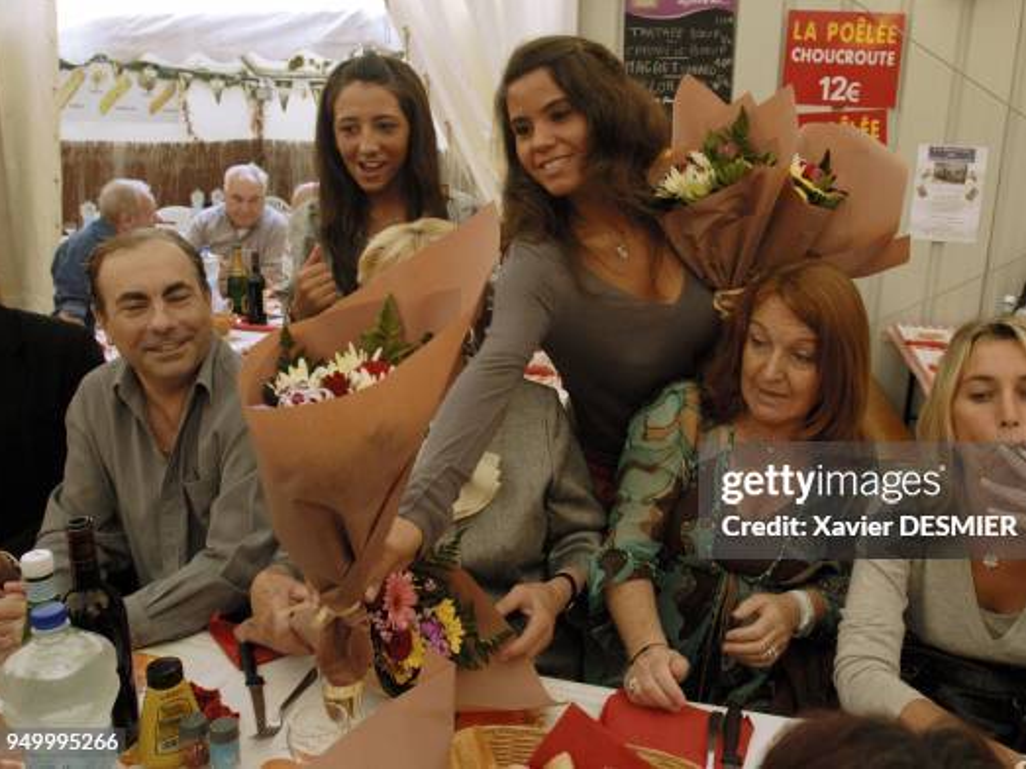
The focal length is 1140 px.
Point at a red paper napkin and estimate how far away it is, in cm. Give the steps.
Position in the image: (232, 646)
Edges: (208, 624), (271, 660)
Span in the image = √((271 − 208)² + (660 − 624)²) = 73 px
Physical span ≈ 9.9 cm
Depth = focal length × physical span / span in the image = 1140 × 9.9 / 73 = 154.6 cm
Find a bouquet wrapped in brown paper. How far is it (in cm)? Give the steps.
Position in the image: (361, 428)
Edges: (318, 660), (487, 208)
Span in the image = √((487 − 318)² + (660 − 208)²) = 483 px
Physical span ≈ 48.6 cm
Depth = focal length × physical span / span in the image = 1140 × 48.6 / 483 = 114.7 cm
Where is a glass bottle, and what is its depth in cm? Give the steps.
Position in the image: (101, 616)
Edges: (73, 518), (134, 742)
Span in the image = √((134 − 73)² + (742 − 518)²) = 232 px
Physical span ≈ 28.0 cm
Depth = focal length × physical span / span in the image = 1140 × 28.0 / 232 = 137.6 cm
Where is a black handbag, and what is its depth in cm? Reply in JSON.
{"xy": [1001, 701], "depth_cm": 149.3}
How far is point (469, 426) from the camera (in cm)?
157.3
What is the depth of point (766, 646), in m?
1.515
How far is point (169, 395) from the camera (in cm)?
179.2
